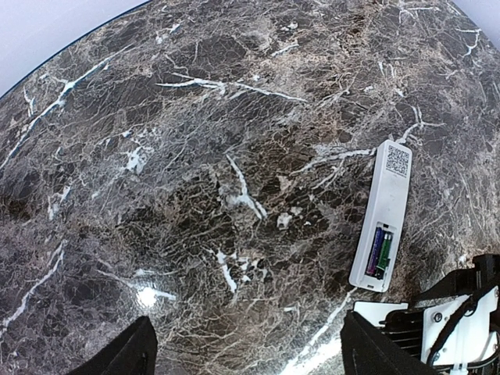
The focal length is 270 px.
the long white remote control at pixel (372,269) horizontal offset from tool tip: right by 0.113 m
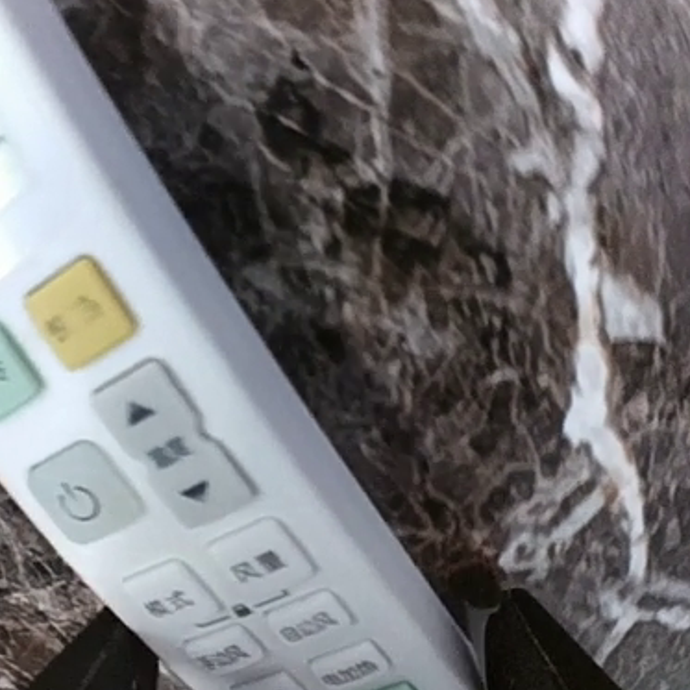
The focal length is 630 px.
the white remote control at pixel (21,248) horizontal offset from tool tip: left by 0.032 m
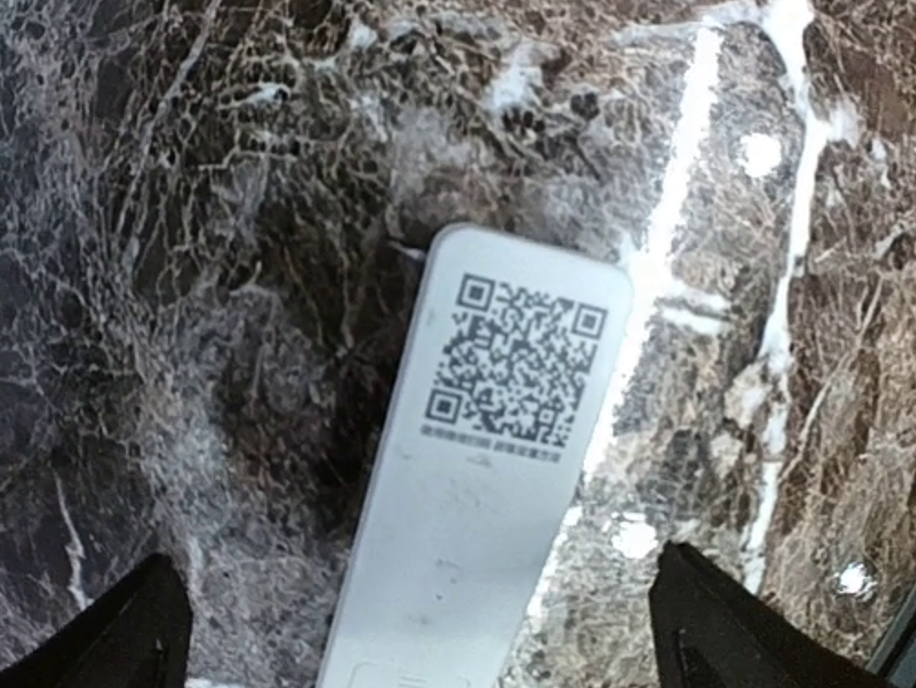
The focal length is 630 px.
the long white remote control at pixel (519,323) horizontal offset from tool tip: right by 0.015 m
